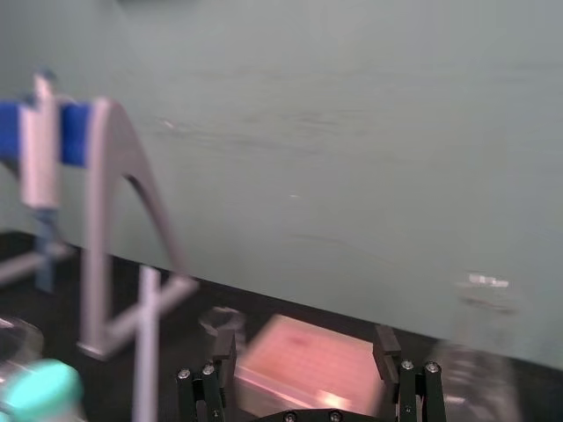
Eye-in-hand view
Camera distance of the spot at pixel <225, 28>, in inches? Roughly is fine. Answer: 26 inches
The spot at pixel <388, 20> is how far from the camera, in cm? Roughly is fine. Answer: 54 centimeters
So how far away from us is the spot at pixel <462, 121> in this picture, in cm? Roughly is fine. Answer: 54 centimeters
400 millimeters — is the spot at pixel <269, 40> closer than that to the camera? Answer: no
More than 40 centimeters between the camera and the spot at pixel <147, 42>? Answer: yes
